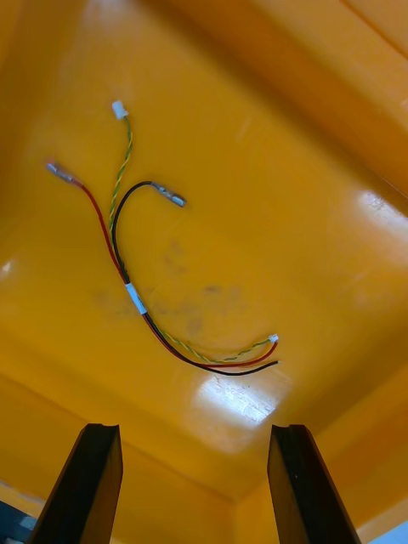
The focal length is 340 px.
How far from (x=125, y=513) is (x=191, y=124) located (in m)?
0.262

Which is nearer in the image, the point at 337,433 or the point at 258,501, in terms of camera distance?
the point at 337,433

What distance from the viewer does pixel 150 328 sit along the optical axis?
226 millimetres

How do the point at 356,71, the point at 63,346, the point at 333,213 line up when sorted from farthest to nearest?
the point at 63,346 > the point at 333,213 > the point at 356,71

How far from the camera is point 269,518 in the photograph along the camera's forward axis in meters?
0.252

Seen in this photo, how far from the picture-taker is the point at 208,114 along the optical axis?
0.172 m

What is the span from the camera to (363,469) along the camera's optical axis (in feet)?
0.691

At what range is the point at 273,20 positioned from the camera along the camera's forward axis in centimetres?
10.4

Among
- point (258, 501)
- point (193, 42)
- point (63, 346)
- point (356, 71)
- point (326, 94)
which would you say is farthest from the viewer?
point (258, 501)

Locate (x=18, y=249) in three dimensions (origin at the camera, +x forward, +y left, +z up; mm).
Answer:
(211, 113, 14)

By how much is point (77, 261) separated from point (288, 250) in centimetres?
13.0

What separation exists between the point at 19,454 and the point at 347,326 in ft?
0.766

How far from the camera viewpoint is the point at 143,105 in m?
0.173

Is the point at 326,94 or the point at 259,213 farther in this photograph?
the point at 259,213

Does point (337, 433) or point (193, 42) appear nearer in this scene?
point (193, 42)

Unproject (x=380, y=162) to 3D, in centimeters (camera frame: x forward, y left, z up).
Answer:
(15.8, -8.7, 5.2)

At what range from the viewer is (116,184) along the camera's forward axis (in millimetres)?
190

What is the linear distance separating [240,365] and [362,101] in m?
0.174

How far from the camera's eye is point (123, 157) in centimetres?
18.4

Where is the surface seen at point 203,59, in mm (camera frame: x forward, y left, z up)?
(163, -3, 104)

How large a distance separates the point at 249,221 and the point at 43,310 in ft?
0.490

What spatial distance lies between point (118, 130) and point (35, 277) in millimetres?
109

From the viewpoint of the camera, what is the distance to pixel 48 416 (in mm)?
253
